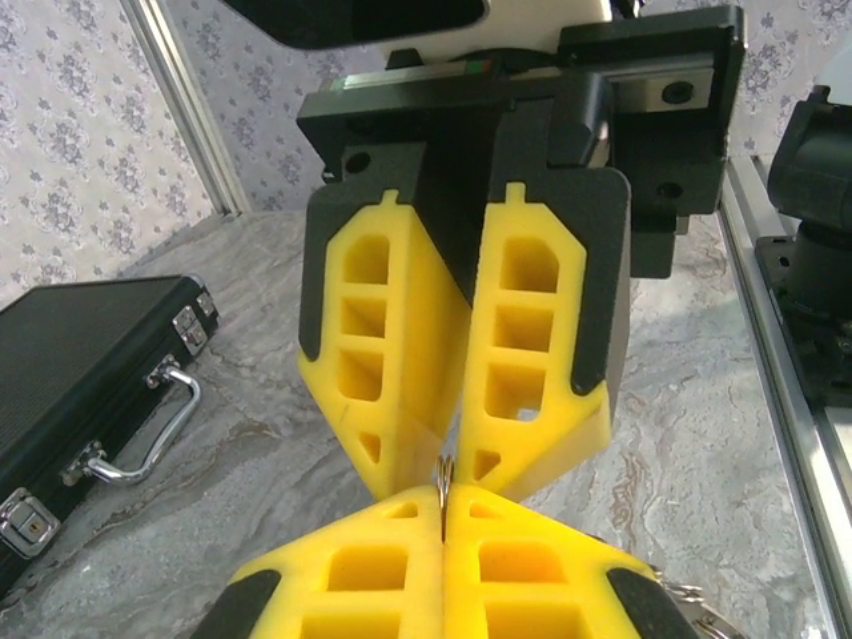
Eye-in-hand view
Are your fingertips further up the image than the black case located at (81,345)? No.
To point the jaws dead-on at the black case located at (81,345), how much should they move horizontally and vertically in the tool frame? Left 287 mm, down 126 mm.
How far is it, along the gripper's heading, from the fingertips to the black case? Approx. 294 mm.
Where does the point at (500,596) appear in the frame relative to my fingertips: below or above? Below.
